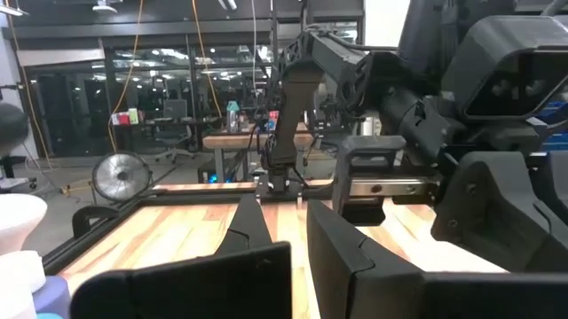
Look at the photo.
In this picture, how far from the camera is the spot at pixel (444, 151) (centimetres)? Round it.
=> 16 centimeters
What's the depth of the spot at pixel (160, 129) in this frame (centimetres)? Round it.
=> 390 centimeters
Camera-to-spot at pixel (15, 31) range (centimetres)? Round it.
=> 414 centimeters
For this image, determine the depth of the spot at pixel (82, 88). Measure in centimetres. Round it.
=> 428 centimeters
